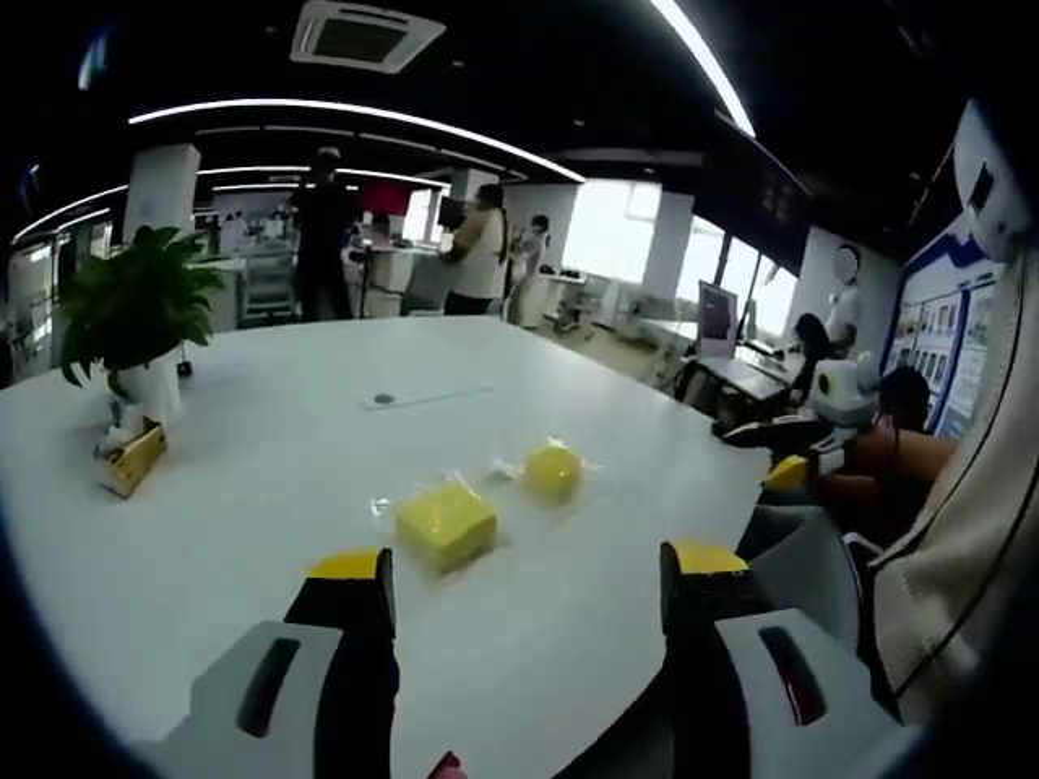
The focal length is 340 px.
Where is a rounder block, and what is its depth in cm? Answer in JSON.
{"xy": [552, 471], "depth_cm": 45.3}
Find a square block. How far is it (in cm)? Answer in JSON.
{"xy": [445, 521], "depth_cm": 32.7}
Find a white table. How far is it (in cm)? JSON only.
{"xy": [294, 406], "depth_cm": 51.5}
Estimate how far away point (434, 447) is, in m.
0.511
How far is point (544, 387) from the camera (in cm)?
81.7
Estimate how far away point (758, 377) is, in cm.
98.6
